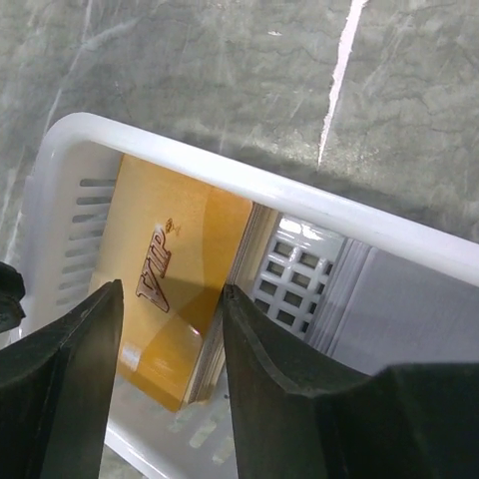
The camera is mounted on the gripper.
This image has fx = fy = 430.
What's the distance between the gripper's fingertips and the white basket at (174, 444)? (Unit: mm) The fingertips are 53 millimetres from the white basket at (174, 444).
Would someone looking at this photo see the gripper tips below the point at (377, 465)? No.
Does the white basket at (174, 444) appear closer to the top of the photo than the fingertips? No.
